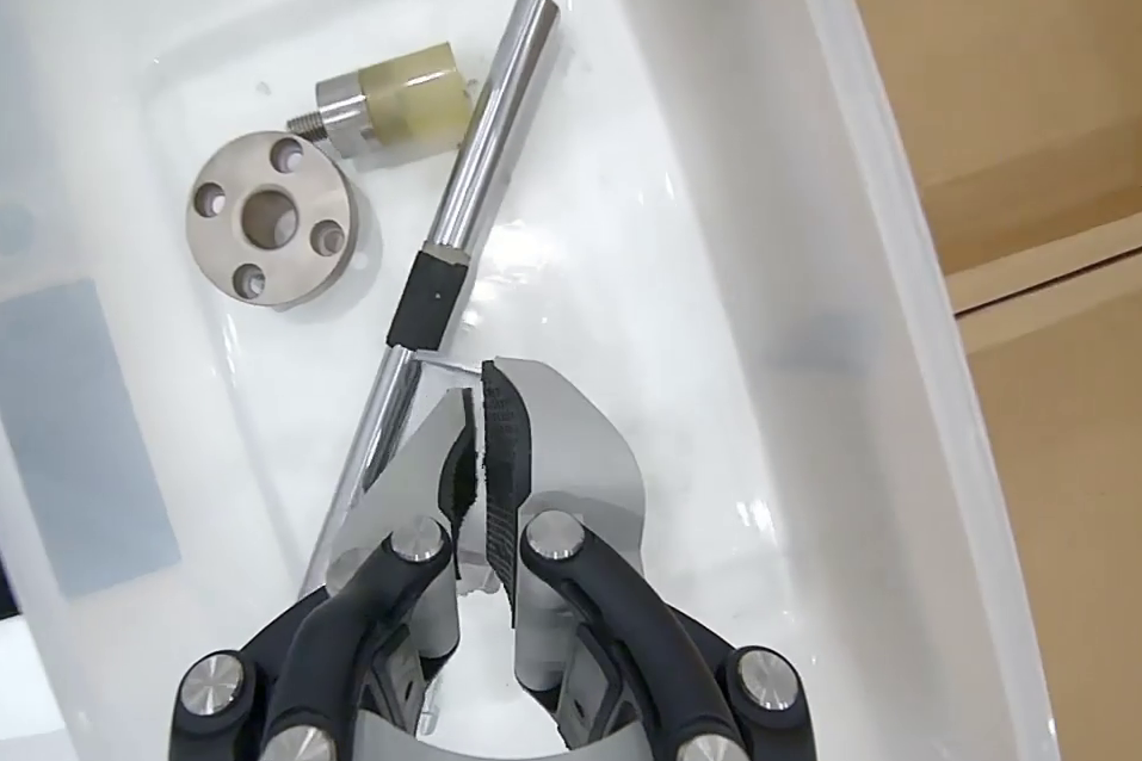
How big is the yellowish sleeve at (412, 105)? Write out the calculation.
Actual size ≈ 3.1 cm
Opposite edges: (370, 118), (464, 89)
Size in pixels = √((464 − 370)² + (118 − 89)²) = 98 px
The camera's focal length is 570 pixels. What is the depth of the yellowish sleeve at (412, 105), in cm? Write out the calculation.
Distance = focal length × actual size ÷ size in pixels = 570 × 3.1 ÷ 98 = 18.0 cm
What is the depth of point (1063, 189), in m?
0.180
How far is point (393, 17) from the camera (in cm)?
19.4
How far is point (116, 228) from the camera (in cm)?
20.8
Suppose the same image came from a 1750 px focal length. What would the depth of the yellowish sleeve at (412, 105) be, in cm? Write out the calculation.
Distance = focal length × actual size ÷ size in pixels = 1750 × 3.1 ÷ 98 = 55.4 cm
